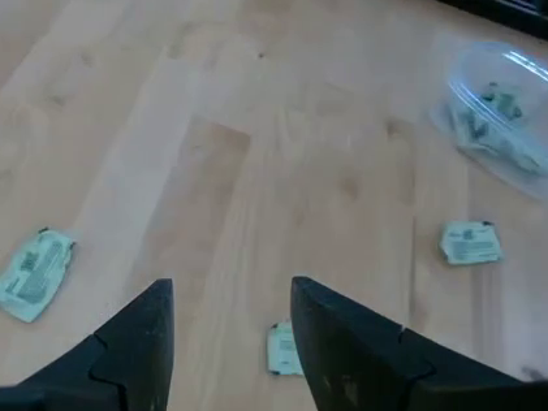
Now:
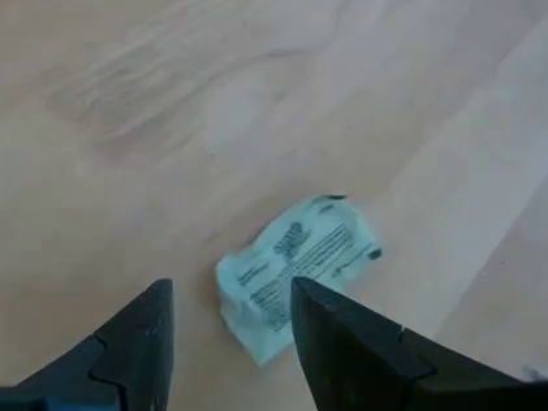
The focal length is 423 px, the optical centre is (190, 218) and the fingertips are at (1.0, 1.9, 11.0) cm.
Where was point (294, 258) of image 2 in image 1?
[34, 268]
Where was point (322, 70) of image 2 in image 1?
[21, 174]
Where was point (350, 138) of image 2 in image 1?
[46, 198]
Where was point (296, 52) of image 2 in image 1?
[4, 174]
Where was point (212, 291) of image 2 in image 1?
out of view
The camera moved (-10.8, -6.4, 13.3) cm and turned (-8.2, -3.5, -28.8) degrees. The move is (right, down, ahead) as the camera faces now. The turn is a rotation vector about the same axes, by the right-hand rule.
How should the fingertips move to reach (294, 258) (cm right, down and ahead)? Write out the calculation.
In image 1: (34, 268)
Lens distortion: small
Corrected for the turn = (34, 268) rotated by (8.2, 3.5, 28.8) degrees = (71, 136)
Shift in x = 71 - 294 = -223 px
Pixels from centre = 71 - 190 = -119 px
Depth = (focal length × move right - pixels from centre × move ahead) / shift = (423 × (-10.8) - (-119) × 13.3) / (-223) = (-4568.4 - (-1582.7)) / (-223) = -2985.7 / (-223) = 13.4 cm
Right of the camera = (x - centre x) × depth / focal length = (294 - 190) × 13.4 / 423 = 3.3 cm
Down from the camera = (y - centre y) × depth / focal length = (258 - 218) × 13.4 / 423 = 1.3 cm
From the fingertips = (right, down, depth) - fingertips = (3.3, 1.3, 13.4) - (1.0, 1.9, 11.0) = (2.3, -0.6, 2.4) cm
If I closed now, would that point be between the fingertips? no
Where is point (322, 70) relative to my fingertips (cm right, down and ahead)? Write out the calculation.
In image 1: (21, 174)
Lens distortion: small
Corrected for the turn = (21, 174) rotated by (8.2, 3.5, 28.8) degrees = (101, 43)
Shift in x = 101 - 322 = -221 px
Pixels from centre = 101 - 190 = -89 px
Depth = (focal length × move right - pixels from centre × move ahead) / shift = (423 × (-10.8) - (-89) × 13.3) / (-221) = (-4568.4 - (-1183.7)) / (-221) = -3384.7 / (-221) = 15.3 cm
Right of the camera = (x - centre x) × depth / focal length = (322 - 190) × 15.3 / 423 = 4.8 cm
Down from the camera = (y - centre y) × depth / focal length = (70 - 218) × 15.3 / 423 = -5.4 cm
From the fingertips = (right, down, depth) - fingertips = (4.8, -5.4, 15.3) - (1.0, 1.9, 11.0) = (3.8, -7.3, 4.3) cm
If I closed now, would that point be between the fingertips? no
